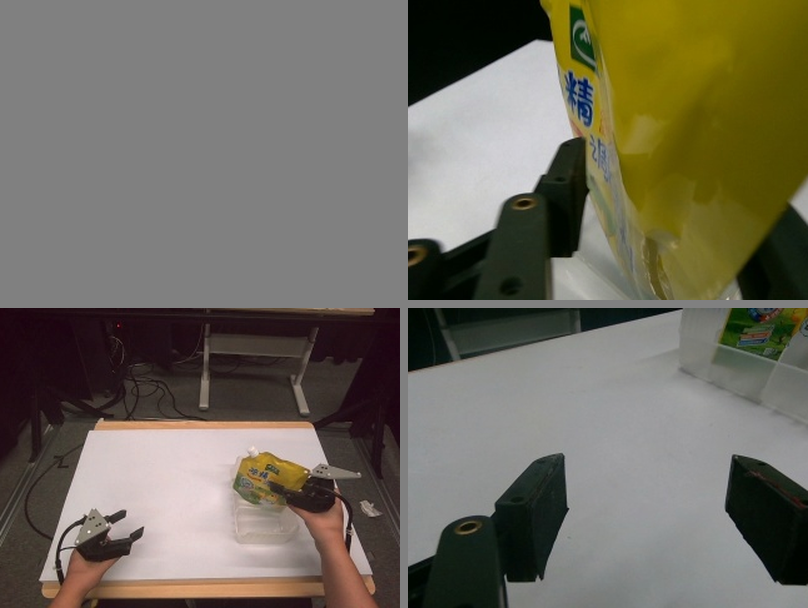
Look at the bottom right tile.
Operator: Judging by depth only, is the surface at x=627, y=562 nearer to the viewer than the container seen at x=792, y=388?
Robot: Yes
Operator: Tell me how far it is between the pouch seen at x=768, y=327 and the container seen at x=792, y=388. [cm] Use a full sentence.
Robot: The segment joining the pouch seen at x=768, y=327 and the container seen at x=792, y=388 has a length of 7.4 cm.
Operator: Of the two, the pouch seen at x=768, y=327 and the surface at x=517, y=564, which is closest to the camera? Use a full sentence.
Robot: The nearer to the camera, of the pouch seen at x=768, y=327 and the surface at x=517, y=564, is the surface at x=517, y=564.
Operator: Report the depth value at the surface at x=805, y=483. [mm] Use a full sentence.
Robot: The surface at x=805, y=483 has a depth from the camera of 217 mm.
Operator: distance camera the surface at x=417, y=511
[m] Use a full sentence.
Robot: The surface at x=417, y=511 is at a depth of 0.203 m.
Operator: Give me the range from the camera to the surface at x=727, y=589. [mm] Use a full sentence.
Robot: The estimated depth of the surface at x=727, y=589 from the camera is 156 mm.
